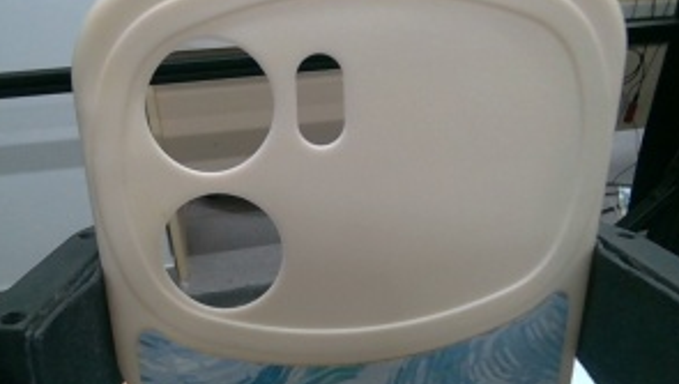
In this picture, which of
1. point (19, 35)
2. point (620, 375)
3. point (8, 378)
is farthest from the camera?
point (19, 35)

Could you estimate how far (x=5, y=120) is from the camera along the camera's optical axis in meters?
1.134

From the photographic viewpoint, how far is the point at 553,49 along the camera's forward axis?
0.237 ft

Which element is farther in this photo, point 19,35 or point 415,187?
point 19,35

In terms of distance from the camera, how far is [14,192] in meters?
1.202

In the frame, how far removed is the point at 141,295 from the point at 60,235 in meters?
1.416

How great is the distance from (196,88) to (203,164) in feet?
0.707

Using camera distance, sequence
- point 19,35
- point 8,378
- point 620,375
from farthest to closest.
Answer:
point 19,35, point 620,375, point 8,378

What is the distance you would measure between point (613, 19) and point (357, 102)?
3.7cm

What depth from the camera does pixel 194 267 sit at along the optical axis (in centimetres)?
158.2

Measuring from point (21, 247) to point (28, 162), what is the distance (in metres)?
0.251

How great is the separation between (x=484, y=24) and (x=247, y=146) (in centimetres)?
134.0

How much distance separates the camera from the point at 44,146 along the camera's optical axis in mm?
1183

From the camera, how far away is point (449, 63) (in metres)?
0.070

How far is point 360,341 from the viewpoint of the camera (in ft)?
0.254

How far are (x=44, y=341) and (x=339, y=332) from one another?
0.136ft

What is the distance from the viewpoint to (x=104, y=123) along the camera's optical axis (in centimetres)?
6.7

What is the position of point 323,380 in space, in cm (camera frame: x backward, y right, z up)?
(-7.8, -0.3, -3.0)

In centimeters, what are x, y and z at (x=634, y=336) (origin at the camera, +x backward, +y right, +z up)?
(-7.9, 4.5, -2.2)

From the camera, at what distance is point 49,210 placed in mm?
1249

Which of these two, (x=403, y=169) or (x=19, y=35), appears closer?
(x=403, y=169)

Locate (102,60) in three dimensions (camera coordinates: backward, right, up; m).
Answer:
(-0.065, -0.032, 0.018)

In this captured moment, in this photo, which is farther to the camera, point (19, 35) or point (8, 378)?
point (19, 35)
